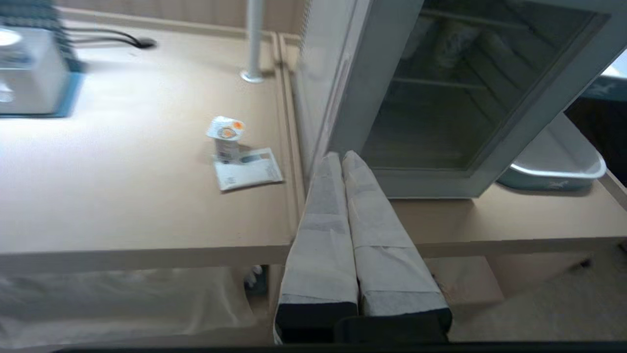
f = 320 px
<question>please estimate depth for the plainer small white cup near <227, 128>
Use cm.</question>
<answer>About 60.5 cm</answer>
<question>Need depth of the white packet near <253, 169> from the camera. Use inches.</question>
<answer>About 24.5 in</answer>
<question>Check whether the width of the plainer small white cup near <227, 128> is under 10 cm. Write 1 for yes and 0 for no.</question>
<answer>1</answer>
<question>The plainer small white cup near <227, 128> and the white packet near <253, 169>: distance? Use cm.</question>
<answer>About 9.3 cm</answer>
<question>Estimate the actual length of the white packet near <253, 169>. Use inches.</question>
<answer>About 4.7 in</answer>
